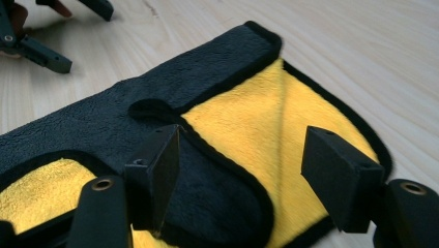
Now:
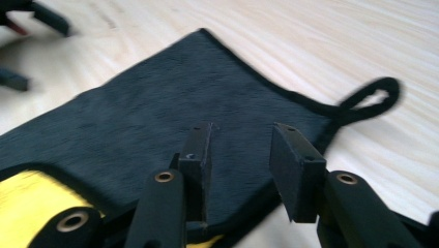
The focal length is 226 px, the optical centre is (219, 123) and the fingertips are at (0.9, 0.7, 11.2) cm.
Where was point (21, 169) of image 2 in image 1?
[60, 156]
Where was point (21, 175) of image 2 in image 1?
[58, 162]
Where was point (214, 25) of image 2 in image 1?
[262, 19]
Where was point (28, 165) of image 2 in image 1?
[67, 152]
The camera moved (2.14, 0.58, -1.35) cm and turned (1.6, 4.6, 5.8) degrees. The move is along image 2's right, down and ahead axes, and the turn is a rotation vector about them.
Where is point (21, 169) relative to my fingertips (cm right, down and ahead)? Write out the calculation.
In image 1: (60, 156)
Lens distortion: small
Without the rotation = (60, 156) rotated by (-1.6, -4.6, -5.8) degrees = (35, 183)
Parallax in x = 35 - 21 = 14 px
Pixels from centre = 35 - 219 = -184 px
Depth = (focal length * move right - pixels from centre * move ahead) / parallax = (226 * 2.14 - (-184) * (-1.35)) / 14 = (483.64 - 248.4) / 14 = 235.24 / 14 = 16.8 cm
Right of the camera ≈ -14.9 cm
Down from the camera ≈ 3.5 cm
Offset = (right, down, depth) - fingertips = (-14.9, 3.5, 16.8) - (0.9, 0.7, 11.2) = (-15.8, 2.8, 5.6) cm
Would closing now pinch that exact spot? no
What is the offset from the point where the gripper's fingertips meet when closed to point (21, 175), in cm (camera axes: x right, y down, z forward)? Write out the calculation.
In image 1: (58, 162)
Lens distortion: small
Without the rotation = (58, 162) rotated by (-1.6, -4.6, -5.8) degrees = (33, 189)
Parallax in y = 189 - 175 = 14 px
Pixels from centre = 189 - 123 = 66 px
Depth = (focal length * move down - pixels from centre * move ahead) / parallax = (226 * 0.58 - 66 * (-1.35)) / 14 = (131.08 - (-89.1)) / 14 = 220.18 / 14 = 15.7 cm
Right of the camera = (x - centre x) * depth / focal length = (21 - 219) * 15.7 / 226 = -13.8 cm
Down from the camera = (y - centre y) * depth / focal length = (175 - 123) * 15.7 / 226 = 3.6 cm
Offset = (right, down, depth) - fingertips = (-13.8, 3.6, 15.7) - (0.9, 0.7, 11.2) = (-14.7, 2.9, 4.5) cm
Would closing now pinch that exact spot? no
